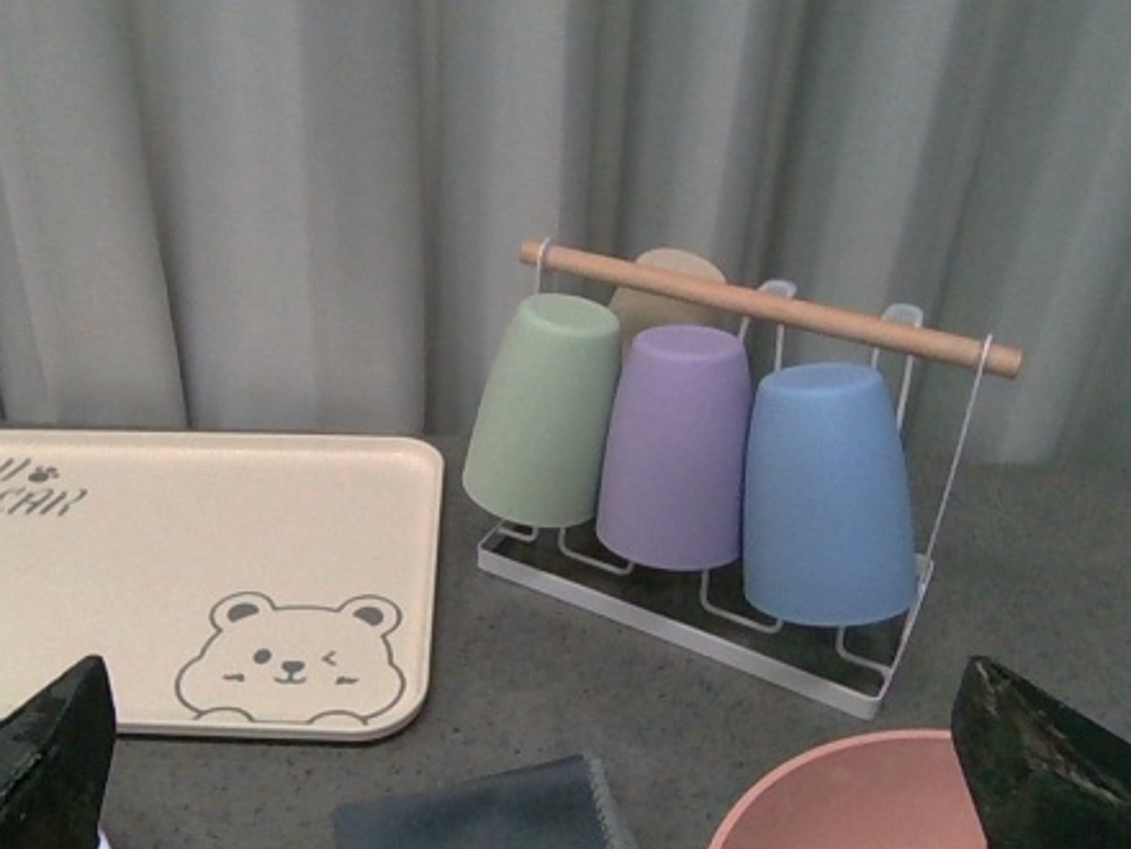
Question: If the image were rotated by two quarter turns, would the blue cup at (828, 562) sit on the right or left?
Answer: left

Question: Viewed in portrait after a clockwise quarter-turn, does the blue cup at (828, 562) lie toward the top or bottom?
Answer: bottom

